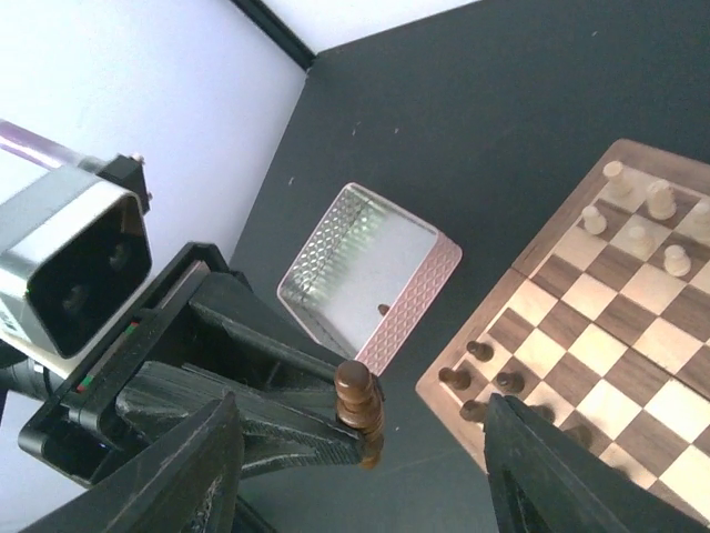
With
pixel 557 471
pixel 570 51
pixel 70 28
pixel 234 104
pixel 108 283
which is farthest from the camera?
pixel 234 104

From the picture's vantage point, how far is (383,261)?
0.518 meters

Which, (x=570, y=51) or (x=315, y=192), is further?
(x=315, y=192)

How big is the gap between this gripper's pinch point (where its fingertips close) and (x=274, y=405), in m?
0.059

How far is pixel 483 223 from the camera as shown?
45.3 centimetres

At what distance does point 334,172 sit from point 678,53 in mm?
418

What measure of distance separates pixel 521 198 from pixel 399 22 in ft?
1.450

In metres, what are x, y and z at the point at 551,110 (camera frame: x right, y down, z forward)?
(0.211, -0.164, 0.451)

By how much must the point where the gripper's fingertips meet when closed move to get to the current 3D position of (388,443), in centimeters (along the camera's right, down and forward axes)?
(3.5, 14.1, 33.5)

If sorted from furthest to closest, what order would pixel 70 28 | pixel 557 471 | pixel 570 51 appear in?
pixel 70 28
pixel 570 51
pixel 557 471

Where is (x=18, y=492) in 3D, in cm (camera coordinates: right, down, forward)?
(-49.5, 33.5, 64.1)

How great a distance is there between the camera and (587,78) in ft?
1.437

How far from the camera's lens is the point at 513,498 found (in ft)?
0.263

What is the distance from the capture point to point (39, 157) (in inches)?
5.44

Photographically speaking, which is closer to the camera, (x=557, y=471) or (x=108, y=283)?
(x=557, y=471)

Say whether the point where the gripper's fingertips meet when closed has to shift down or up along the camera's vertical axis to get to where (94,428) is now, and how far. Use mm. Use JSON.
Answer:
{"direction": "down", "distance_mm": 19}

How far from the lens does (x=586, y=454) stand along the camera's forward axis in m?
0.065

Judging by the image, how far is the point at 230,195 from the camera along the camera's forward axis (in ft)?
2.665

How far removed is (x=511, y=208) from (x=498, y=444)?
1.276 feet

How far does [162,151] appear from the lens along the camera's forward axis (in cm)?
71.7

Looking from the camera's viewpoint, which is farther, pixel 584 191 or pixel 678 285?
pixel 584 191

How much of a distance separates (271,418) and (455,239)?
0.363 m

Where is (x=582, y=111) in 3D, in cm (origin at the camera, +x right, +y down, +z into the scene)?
(23.1, -15.5, 42.7)

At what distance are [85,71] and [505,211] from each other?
618 mm

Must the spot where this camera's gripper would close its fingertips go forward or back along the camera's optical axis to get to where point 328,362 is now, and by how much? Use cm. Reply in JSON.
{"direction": "forward", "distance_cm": 6.4}

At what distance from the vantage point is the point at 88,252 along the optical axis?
4.81 inches

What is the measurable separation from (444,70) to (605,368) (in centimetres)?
43.6
